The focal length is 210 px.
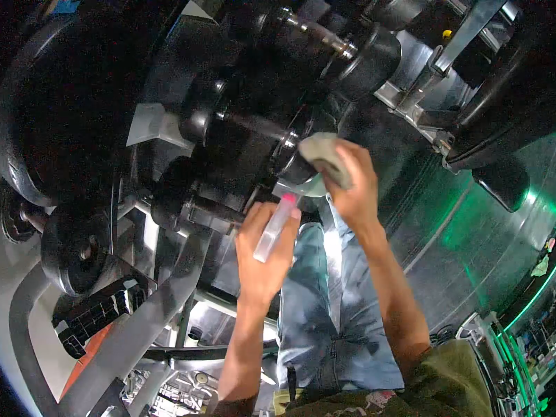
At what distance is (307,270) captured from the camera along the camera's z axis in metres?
0.744

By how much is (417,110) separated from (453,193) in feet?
1.769

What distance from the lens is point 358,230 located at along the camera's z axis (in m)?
0.297

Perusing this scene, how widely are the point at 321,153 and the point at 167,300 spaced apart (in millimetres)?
724

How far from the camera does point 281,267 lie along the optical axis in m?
0.237

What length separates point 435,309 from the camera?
123.2 centimetres

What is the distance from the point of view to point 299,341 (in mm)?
462

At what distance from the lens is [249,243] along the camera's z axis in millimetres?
248

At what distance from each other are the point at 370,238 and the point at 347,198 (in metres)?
0.071

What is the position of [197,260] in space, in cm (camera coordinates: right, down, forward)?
(-36.8, 23.5, 90.7)

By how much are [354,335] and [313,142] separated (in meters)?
0.414

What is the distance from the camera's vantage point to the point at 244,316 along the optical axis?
0.249 meters

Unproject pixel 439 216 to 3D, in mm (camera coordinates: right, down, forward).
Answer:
(909, 37, 954)

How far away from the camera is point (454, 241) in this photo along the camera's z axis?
101.3 centimetres

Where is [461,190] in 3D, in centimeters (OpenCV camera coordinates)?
(103.7, -11.2, 87.4)

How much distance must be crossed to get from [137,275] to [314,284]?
1011mm

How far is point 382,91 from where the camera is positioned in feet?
2.323

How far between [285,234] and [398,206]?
0.943 metres
